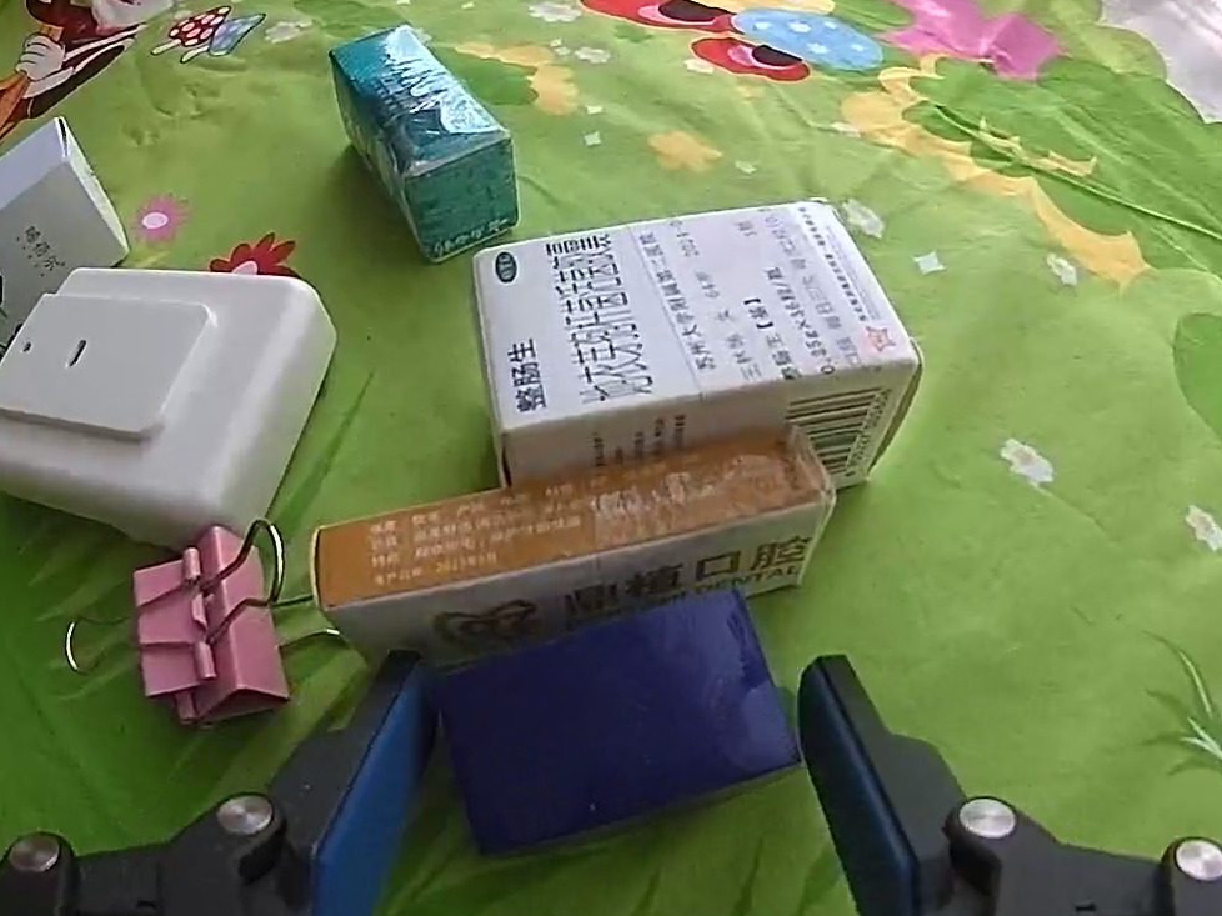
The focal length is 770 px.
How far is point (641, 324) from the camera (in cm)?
11.8
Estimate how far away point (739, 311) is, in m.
0.120
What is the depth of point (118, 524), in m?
0.136
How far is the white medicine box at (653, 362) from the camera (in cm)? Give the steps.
Real span ≈ 6.7 cm
Edges: (486, 382), (908, 334)
Span in the image = √((908 - 486)² + (382 - 334)²) = 425 px
Distance from the camera = focal length × real span / span in the image = 770 × 6.7 / 425 = 12.1 cm
